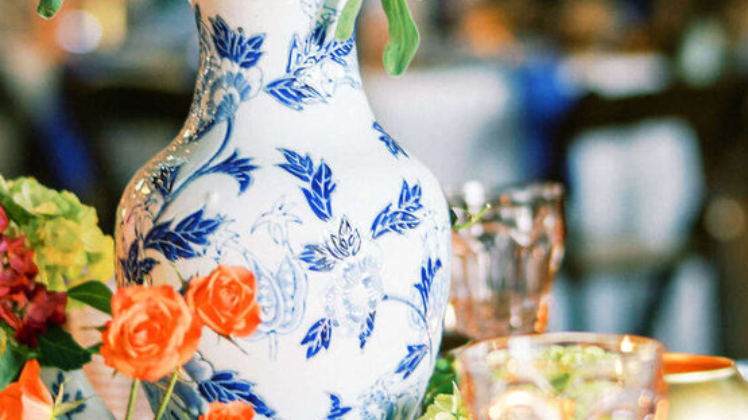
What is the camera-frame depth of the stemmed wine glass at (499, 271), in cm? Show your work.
Edge pixels: (509, 187), (508, 335)
True size parallel to the image plane ≈ 10.9 cm
Size in the image = √((509 − 508)² + (335 − 187)²) = 148 px
Focal length ≈ 2450 px
Depth = focal length × true size / size in the image = 2450 × 10.9 / 148 = 180.4 cm
